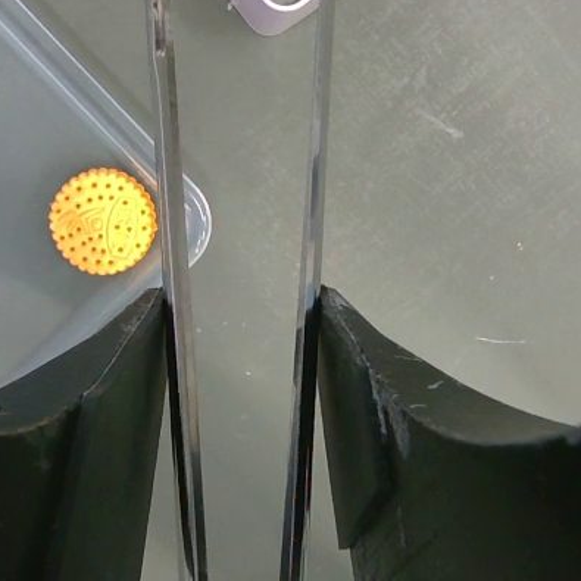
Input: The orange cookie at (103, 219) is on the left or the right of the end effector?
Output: left
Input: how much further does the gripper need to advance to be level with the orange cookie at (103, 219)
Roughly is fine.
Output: 3 in
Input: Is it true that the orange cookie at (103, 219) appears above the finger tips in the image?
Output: yes
